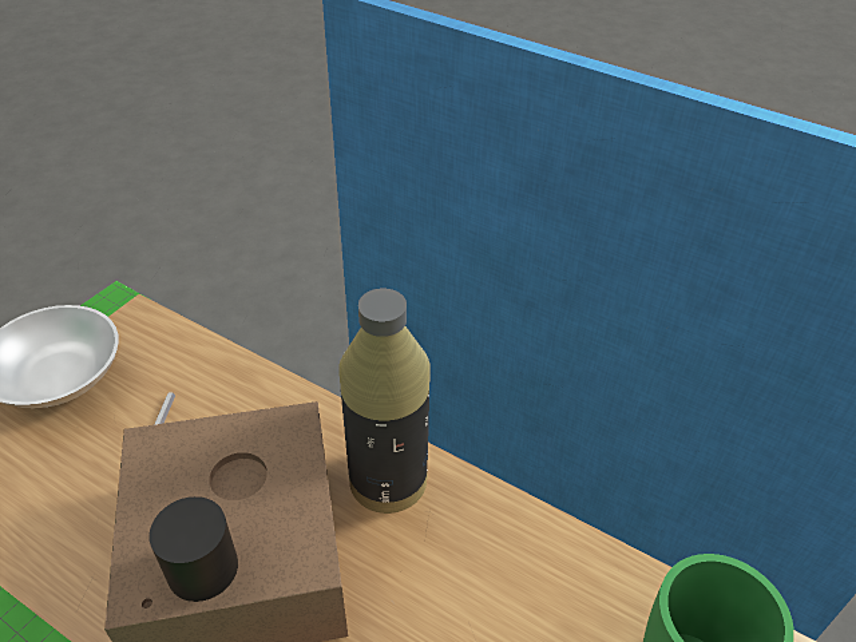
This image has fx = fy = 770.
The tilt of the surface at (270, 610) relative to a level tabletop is 90 deg.
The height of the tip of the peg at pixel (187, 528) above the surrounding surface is 4.6 cm.
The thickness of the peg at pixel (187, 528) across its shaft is 4.3 cm.
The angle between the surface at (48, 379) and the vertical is 90 deg.
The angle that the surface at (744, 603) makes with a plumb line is 3 deg.
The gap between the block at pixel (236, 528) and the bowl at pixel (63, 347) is 9.5 cm.
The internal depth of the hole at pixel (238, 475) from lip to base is 0.7 cm.
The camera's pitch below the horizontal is 44 deg.
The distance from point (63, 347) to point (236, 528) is 30.9 cm.
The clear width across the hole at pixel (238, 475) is 3.9 cm.
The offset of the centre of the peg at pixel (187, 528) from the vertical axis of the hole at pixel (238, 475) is 6.9 cm.
